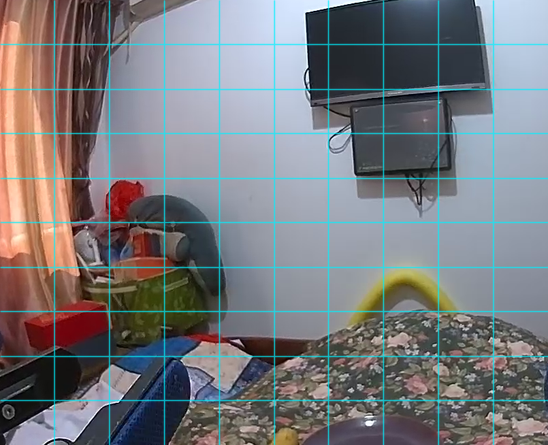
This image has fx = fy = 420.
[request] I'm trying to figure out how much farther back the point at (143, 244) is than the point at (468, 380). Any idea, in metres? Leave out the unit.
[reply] 1.257
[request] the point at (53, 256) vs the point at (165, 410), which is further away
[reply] point at (53, 256)
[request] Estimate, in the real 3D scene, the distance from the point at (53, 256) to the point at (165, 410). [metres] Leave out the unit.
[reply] 2.031
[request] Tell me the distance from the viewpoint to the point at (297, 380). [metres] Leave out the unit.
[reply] 0.845
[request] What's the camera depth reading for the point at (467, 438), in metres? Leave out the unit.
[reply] 0.495
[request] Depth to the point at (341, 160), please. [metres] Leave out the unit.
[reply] 1.781
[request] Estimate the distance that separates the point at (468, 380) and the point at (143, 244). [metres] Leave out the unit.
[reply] 1.599
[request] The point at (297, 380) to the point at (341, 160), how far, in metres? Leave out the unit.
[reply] 1.135
